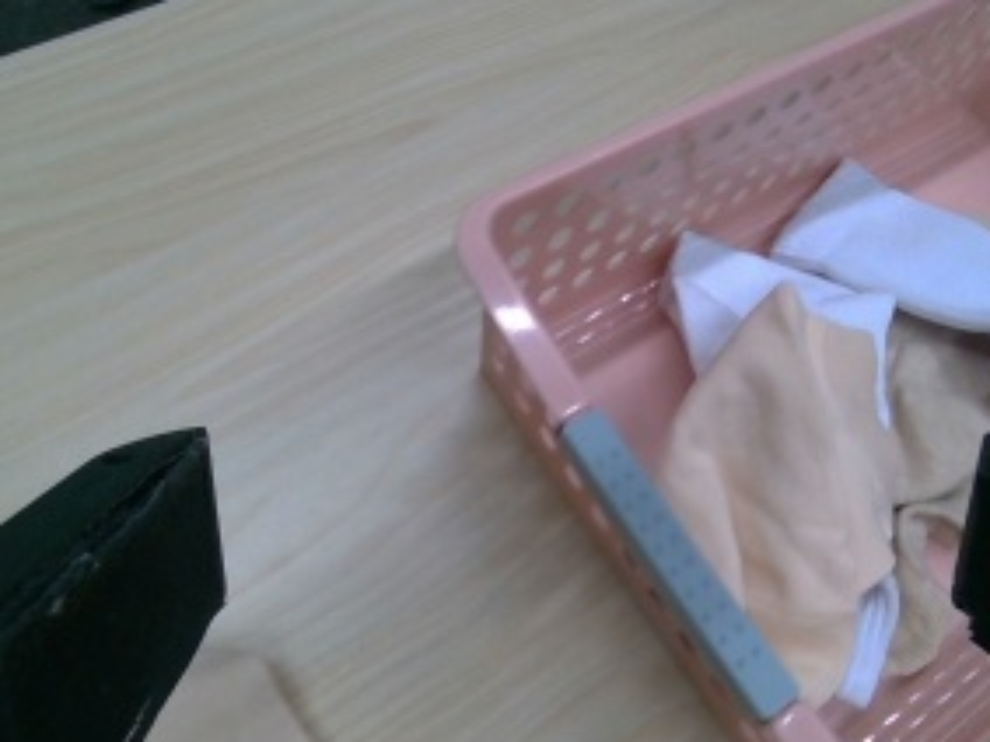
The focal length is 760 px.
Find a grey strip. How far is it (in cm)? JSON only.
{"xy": [722, 631], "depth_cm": 16.7}
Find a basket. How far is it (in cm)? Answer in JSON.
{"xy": [988, 96], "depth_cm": 34.2}
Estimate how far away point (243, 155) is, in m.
0.30
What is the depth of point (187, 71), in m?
0.32
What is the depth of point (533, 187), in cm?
20.9
